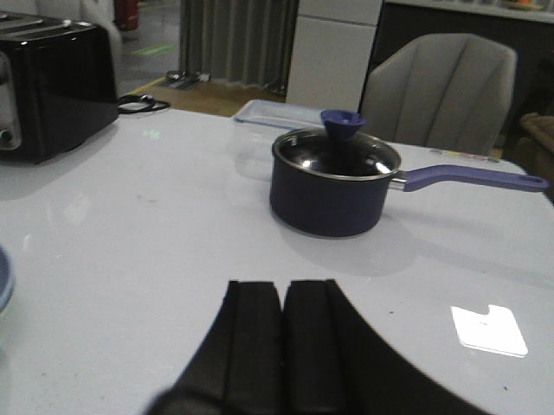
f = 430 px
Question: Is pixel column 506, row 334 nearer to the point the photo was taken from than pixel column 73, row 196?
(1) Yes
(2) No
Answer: (1)

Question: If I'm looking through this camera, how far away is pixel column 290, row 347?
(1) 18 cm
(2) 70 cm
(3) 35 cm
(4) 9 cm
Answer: (4)

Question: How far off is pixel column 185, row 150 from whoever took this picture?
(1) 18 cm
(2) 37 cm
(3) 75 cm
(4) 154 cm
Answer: (3)

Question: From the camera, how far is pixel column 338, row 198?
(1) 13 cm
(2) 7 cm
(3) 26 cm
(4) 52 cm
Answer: (4)

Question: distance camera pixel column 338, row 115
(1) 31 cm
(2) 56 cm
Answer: (2)

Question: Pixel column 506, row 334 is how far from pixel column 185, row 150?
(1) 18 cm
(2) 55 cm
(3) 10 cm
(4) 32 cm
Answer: (2)

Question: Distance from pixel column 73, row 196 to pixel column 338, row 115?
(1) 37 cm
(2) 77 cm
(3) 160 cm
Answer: (1)

